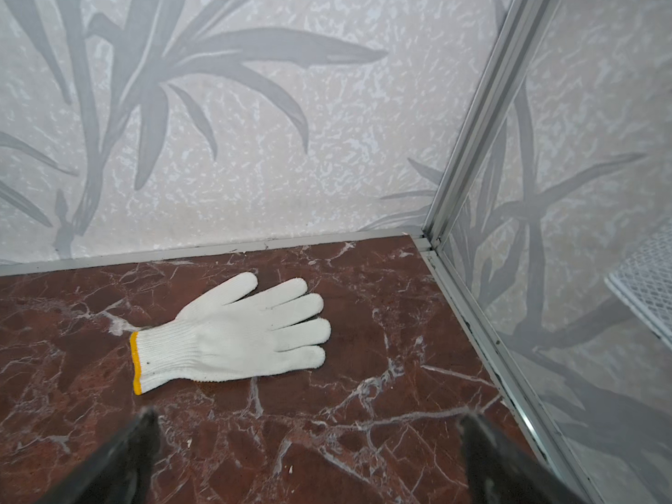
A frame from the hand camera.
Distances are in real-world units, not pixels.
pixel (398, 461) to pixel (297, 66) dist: 41.7 cm
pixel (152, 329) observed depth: 35.0 cm
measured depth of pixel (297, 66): 36.7 cm
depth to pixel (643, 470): 33.1 cm
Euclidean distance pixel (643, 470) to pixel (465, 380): 16.4 cm
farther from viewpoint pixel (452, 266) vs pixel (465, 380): pixel (452, 266)
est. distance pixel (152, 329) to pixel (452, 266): 47.0 cm
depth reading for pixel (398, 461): 31.5 cm
